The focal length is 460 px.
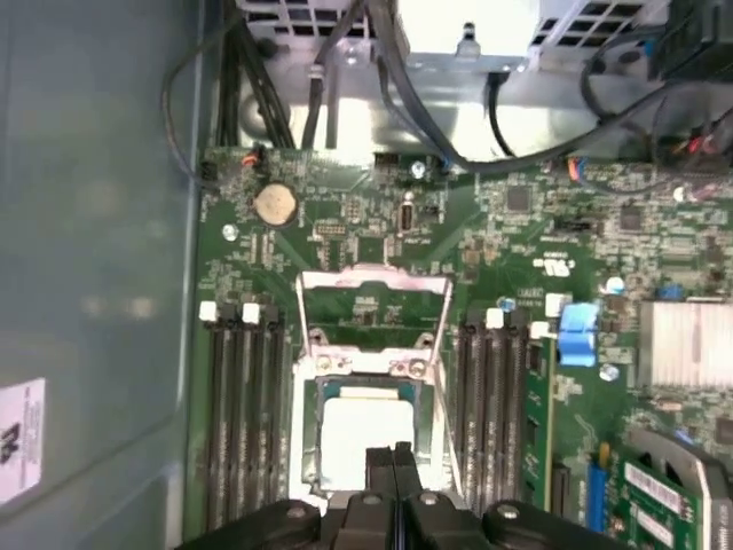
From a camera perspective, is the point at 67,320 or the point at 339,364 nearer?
the point at 67,320

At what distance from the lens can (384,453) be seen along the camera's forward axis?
15.1cm

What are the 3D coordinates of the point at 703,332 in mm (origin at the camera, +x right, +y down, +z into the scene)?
(166, 26, 220)

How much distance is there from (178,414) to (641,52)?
304mm

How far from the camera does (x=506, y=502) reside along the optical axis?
4.28 inches

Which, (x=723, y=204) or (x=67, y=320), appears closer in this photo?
(x=67, y=320)

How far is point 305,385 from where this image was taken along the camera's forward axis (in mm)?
227

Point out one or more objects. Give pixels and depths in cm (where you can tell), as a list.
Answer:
- cpu cover [372, 275]
- case wall [92, 287]: 15.0 cm

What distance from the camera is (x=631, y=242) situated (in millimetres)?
230

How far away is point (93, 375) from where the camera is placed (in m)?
0.151

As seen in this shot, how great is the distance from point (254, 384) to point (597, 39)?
248mm

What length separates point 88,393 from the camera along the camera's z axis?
15.0 centimetres

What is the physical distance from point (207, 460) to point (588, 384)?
0.639 feet

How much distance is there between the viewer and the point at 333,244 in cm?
23.1

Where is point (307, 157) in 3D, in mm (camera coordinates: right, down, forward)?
(-29, -63, 233)

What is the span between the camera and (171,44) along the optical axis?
0.652 feet

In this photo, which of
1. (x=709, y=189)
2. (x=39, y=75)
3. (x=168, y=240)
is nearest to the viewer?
(x=39, y=75)

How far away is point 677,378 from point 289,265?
19.8cm
